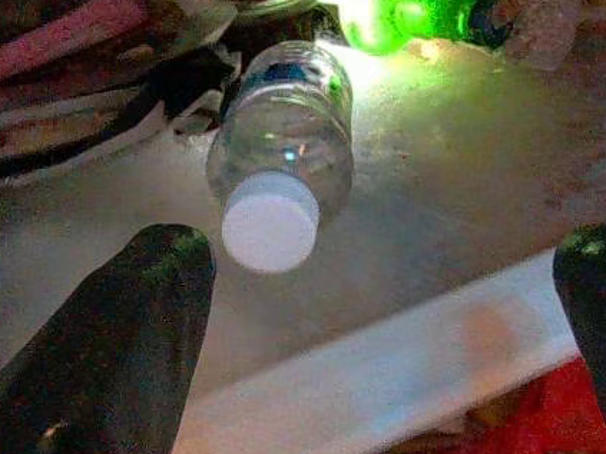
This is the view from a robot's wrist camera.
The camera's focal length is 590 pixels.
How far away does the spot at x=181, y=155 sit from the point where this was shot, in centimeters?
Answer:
Estimated at 31.9 cm.
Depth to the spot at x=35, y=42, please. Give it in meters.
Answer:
Its depth is about 0.284 m.
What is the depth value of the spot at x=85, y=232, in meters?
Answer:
0.274 m, roughly.
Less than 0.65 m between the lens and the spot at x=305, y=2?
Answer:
Yes.
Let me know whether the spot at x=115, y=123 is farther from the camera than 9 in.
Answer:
Yes.
